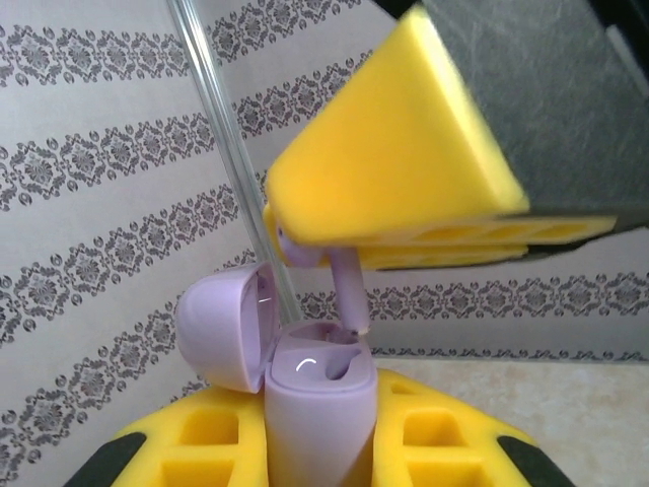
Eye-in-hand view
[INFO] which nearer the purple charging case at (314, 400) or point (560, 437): The purple charging case at (314, 400)
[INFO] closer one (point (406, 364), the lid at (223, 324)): The lid at (223, 324)
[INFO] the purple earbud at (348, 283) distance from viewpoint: 0.084 metres
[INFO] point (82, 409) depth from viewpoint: 0.495 metres
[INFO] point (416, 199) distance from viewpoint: 0.060 metres
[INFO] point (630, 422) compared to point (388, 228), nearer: Point (388, 228)
